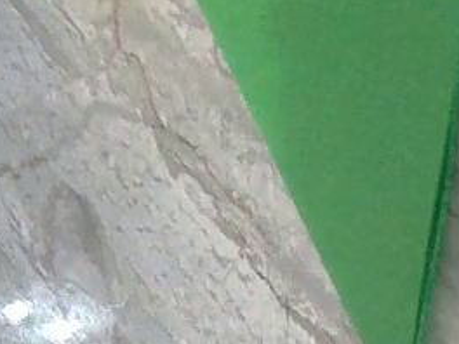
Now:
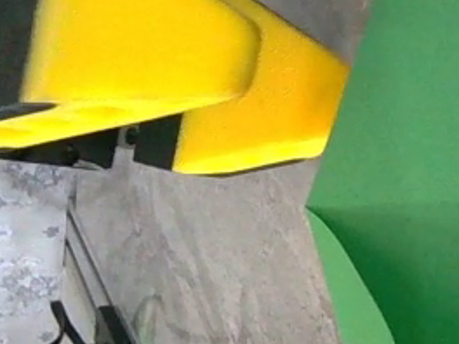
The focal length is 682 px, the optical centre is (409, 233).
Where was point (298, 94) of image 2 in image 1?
out of view
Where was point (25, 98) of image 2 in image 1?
out of view
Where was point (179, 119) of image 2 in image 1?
out of view
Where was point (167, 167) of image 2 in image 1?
out of view
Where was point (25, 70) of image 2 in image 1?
out of view
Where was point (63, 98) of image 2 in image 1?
out of view
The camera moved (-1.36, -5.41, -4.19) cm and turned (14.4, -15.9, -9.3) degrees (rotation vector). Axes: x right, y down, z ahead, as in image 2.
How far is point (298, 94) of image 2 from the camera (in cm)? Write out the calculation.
Match in image 1: out of view, so can't triangulate
Depth ≈ 18.3 cm
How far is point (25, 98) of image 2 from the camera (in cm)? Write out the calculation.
Match in image 1: out of view, so can't triangulate
Depth ≈ 11.8 cm
